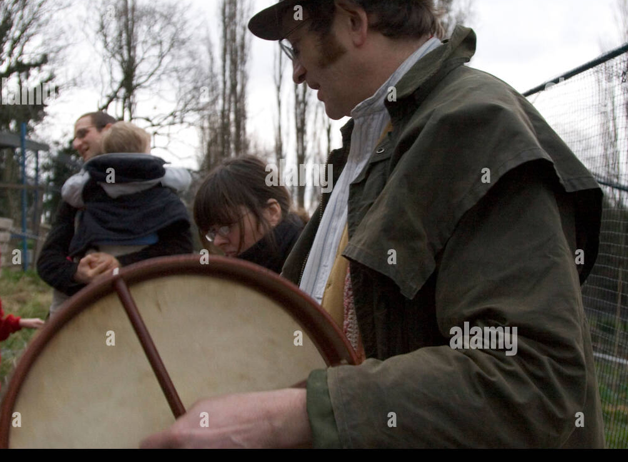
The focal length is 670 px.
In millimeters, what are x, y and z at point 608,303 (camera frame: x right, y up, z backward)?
(1798, -443, -4159)

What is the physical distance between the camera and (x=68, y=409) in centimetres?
103

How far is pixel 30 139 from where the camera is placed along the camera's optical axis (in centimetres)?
1757

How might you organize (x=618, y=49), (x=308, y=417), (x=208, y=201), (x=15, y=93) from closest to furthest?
1. (x=308, y=417)
2. (x=208, y=201)
3. (x=618, y=49)
4. (x=15, y=93)

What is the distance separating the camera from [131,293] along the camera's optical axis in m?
1.06

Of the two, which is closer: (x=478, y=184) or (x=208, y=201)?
(x=478, y=184)

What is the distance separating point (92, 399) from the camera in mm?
1049

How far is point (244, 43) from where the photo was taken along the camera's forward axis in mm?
19049

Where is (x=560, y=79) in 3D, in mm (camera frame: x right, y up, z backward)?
(1562, 958, -4257)

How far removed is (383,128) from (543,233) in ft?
1.95

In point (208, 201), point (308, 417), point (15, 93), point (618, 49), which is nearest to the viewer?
point (308, 417)

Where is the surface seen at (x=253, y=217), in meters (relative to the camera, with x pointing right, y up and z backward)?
(-0.27, 0.06, -3.01)

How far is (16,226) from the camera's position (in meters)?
17.5

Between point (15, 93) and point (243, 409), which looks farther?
point (15, 93)

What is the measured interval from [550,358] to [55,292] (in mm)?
3492

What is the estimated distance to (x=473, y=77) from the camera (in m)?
1.24

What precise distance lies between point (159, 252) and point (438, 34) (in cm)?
226

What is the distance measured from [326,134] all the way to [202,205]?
15.8 m

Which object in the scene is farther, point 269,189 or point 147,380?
point 269,189

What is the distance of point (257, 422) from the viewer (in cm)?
96

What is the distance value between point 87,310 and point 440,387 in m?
0.54

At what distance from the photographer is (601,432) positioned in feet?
4.03

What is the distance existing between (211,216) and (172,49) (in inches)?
879
